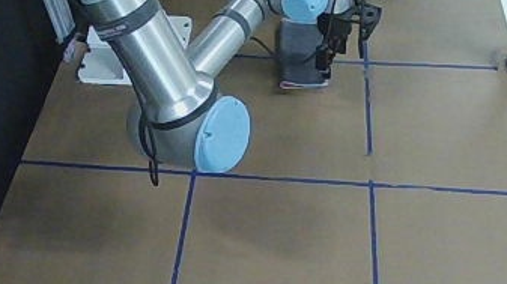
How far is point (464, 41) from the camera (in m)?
1.518
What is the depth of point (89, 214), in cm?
119.6
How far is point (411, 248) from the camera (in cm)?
114.6
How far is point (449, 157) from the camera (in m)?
1.287
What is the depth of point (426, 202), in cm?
121.4
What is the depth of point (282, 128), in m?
1.339
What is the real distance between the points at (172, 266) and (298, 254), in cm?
25.8
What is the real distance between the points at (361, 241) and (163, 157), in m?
0.485
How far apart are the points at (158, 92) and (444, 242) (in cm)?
69.0
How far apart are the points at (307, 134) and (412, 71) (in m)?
0.358
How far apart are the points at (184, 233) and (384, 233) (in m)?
0.420
